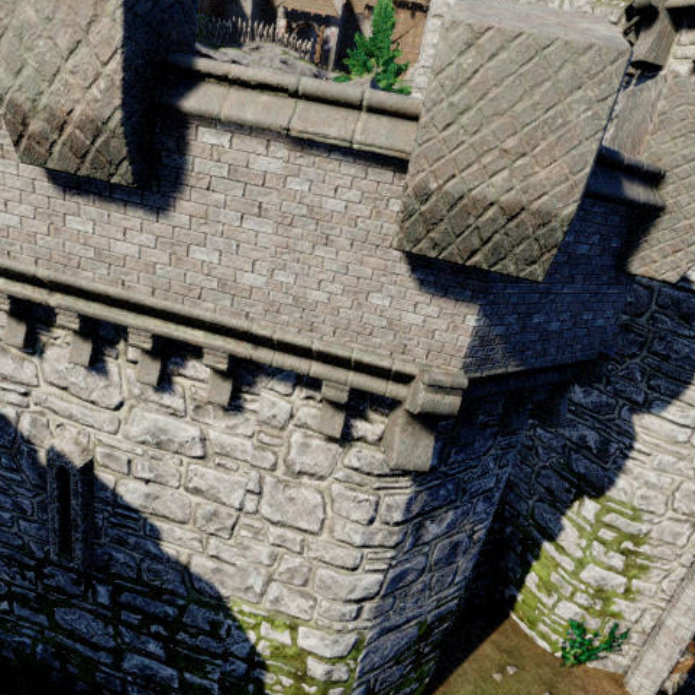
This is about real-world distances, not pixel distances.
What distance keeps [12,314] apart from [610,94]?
719cm

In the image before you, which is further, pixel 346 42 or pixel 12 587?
pixel 346 42

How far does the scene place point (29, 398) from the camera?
6.87 m

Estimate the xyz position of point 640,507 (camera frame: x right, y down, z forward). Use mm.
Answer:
(6200, 3361, 9979)

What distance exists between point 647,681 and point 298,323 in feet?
39.8

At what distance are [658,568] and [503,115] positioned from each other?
1111 centimetres

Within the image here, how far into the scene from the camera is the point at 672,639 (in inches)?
407

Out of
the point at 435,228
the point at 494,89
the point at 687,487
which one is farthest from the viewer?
the point at 687,487

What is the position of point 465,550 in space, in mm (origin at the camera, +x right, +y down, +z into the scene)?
(2038, 3498, 8180)

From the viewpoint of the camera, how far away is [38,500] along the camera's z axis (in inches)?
298

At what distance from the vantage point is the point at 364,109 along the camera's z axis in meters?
4.23

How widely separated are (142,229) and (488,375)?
165 inches

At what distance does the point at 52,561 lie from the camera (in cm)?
802

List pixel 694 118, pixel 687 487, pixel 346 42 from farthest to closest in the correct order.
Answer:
pixel 346 42
pixel 687 487
pixel 694 118

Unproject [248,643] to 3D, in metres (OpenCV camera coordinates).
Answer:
(-1.62, 4.80, 7.76)

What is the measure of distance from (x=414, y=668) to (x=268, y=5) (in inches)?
2248

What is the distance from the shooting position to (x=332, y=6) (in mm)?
43403

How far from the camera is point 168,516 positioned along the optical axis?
23.4 ft

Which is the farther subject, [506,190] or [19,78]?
[19,78]

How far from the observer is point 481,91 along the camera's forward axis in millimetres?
3430

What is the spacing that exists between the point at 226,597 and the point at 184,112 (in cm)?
695

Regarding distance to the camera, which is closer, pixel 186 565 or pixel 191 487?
pixel 191 487

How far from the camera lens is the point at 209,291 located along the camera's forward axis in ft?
16.9
